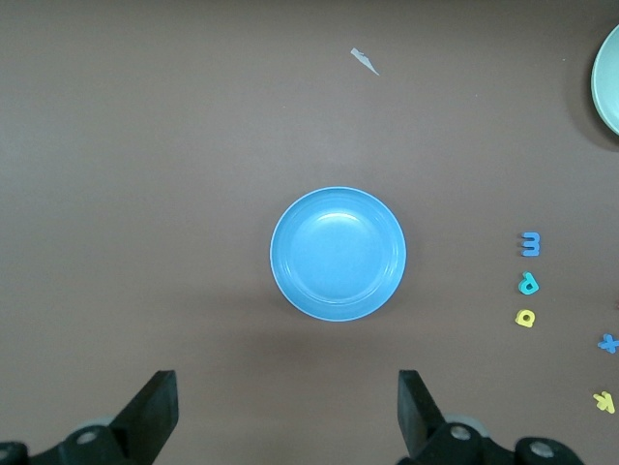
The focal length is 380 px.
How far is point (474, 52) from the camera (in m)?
0.55
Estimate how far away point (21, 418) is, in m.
0.59
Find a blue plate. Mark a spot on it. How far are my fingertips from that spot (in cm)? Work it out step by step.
Where the fingertips would meet: pixel (288, 378), depth ≈ 16.4 cm
Blue plate: pixel (338, 246), depth ≈ 56.2 cm
Ahead = object depth − fingertip depth = 56.2 − 16.4 = 39.8 cm
Right of the fingertips ≈ 5.0 cm
Down from the fingertips ≈ -4.8 cm
Distance = √(ahead² + right² + down²) = √(39.8² + 5.0² + (-4.8)²) = 40.4 cm
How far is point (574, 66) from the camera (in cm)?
55.1
